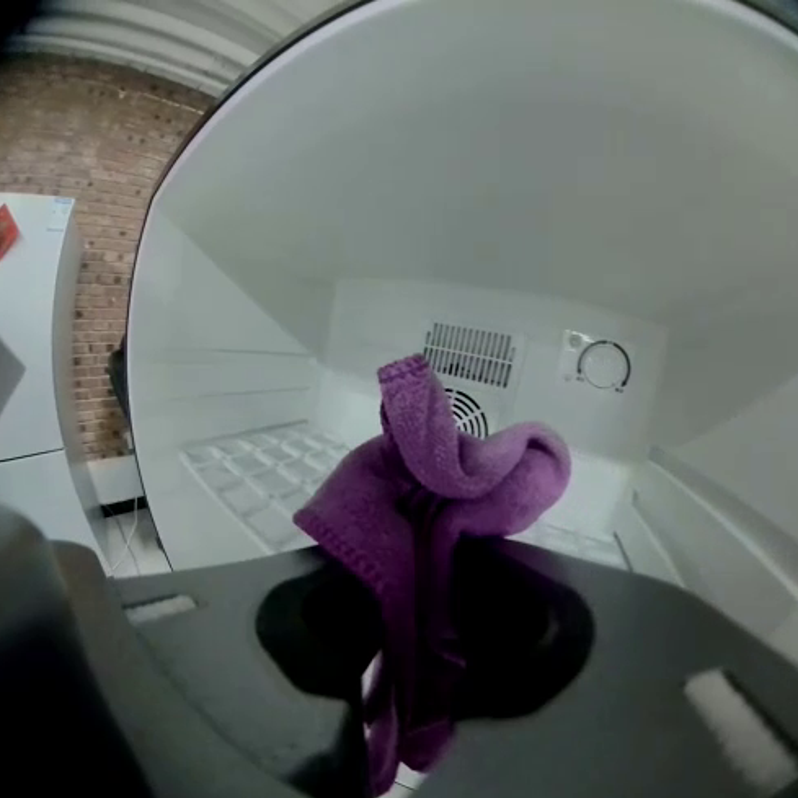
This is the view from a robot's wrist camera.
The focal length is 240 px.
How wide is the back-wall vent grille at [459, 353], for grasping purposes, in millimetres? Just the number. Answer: 48
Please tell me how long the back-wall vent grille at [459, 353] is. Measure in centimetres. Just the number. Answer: 8.4
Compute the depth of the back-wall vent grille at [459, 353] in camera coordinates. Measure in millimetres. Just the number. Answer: 221
